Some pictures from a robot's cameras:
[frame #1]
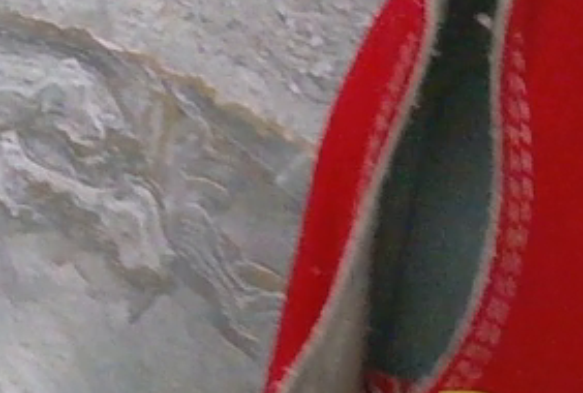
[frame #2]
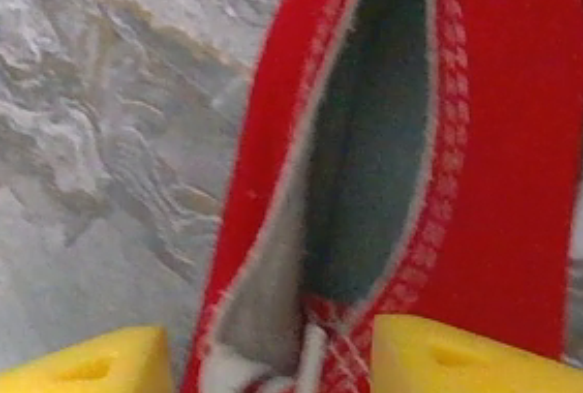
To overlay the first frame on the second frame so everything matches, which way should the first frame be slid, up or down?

up

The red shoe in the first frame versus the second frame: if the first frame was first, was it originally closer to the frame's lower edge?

yes

